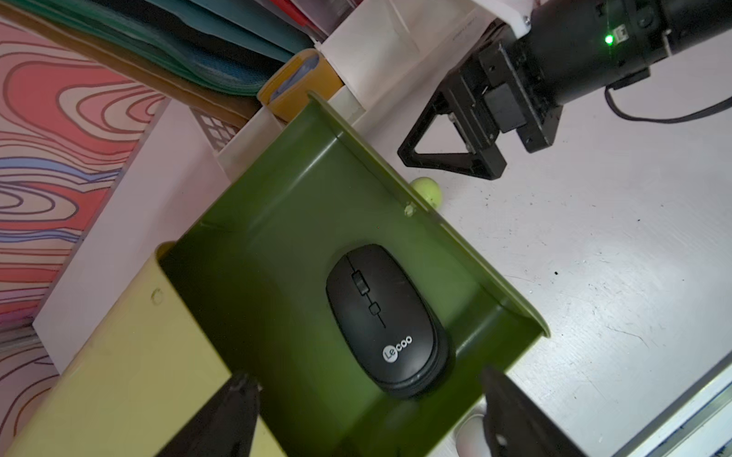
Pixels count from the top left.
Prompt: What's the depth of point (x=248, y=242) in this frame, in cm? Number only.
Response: 25.0

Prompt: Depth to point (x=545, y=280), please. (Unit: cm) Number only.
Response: 32.9

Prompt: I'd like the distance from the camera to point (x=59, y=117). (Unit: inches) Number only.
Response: 16.9

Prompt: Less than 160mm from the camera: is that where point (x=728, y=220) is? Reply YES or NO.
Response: NO

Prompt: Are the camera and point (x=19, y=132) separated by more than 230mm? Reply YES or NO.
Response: YES

